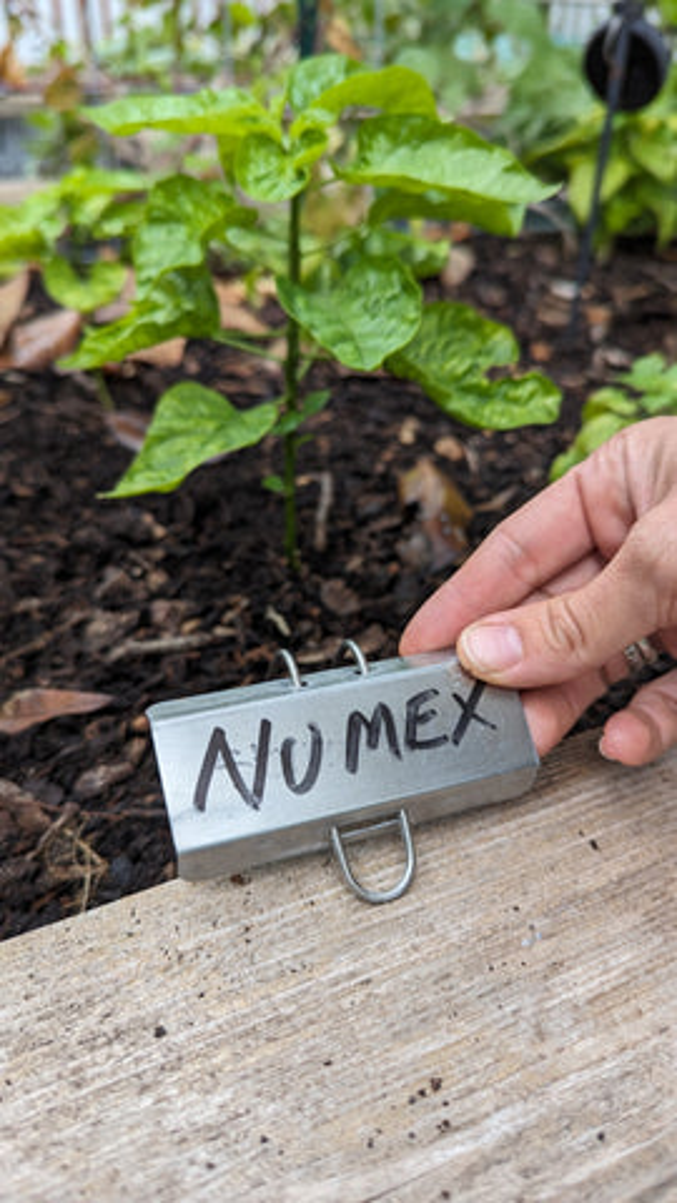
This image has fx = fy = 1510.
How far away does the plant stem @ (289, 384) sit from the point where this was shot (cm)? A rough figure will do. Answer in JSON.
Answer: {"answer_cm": 53}
